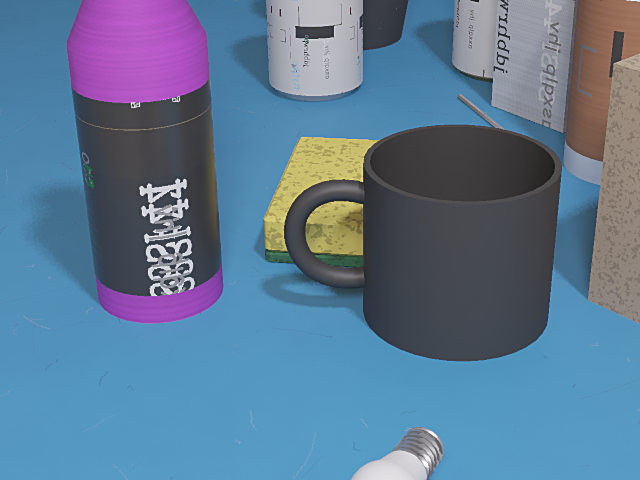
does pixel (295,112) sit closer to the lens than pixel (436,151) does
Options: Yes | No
No
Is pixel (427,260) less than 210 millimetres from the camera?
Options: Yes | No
No
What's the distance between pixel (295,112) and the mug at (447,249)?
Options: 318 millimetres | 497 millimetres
318 millimetres
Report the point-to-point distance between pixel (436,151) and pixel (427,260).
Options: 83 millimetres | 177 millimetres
83 millimetres
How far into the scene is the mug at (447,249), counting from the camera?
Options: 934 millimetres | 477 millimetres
477 millimetres
